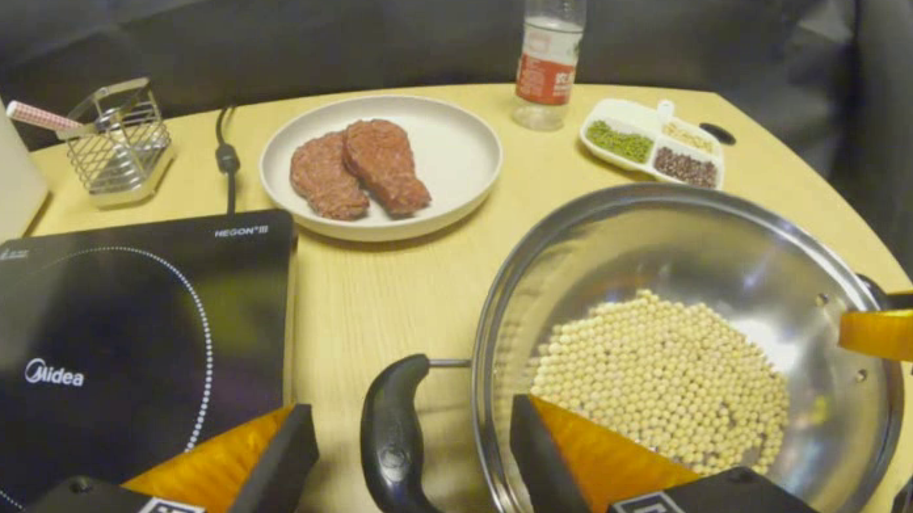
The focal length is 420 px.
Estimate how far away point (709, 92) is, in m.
0.56
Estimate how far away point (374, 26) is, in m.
0.46
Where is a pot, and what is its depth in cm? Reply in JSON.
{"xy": [686, 243], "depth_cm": 23.3}
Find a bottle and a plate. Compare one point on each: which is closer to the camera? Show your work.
Bottle: at (552, 29), depth ≈ 35.0 cm
Plate: at (453, 138), depth ≈ 41.6 cm
Comparison: 35.0 < 41.6
Closer: bottle
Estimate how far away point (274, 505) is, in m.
0.09
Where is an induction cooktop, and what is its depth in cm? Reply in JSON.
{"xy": [116, 357], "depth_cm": 18.0}
